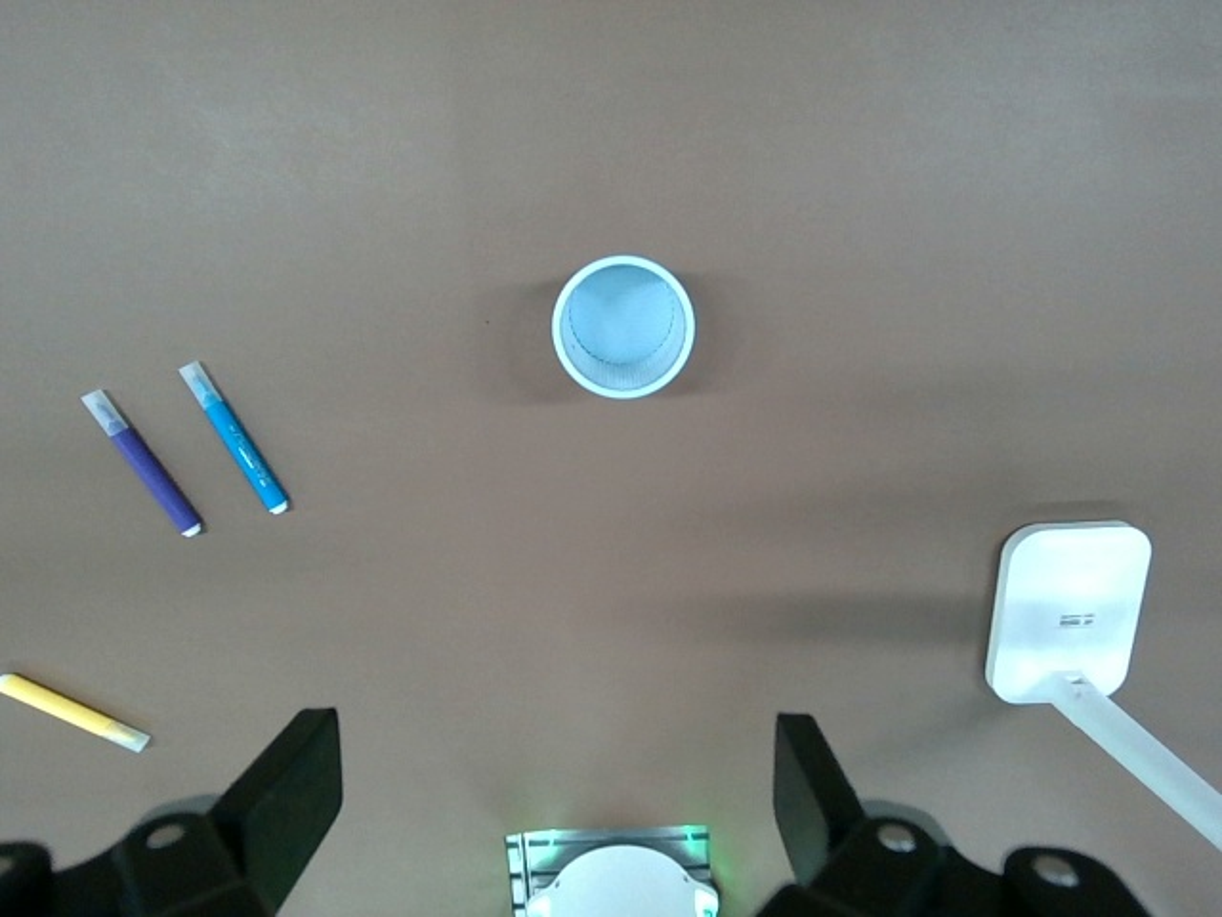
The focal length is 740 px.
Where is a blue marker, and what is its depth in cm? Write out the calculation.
Location: (226, 425)
Edges: (189, 365), (281, 510)
Size in pixels = sqrt((281 - 189)**2 + (510 - 365)**2) = 172 px
Real size ~ 13.1 cm
Distance = focal length * real size / size in pixels = 740 * 13.1 / 172 = 56.4 cm
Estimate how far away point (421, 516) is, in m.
0.609
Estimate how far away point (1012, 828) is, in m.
0.717
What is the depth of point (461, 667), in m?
0.653
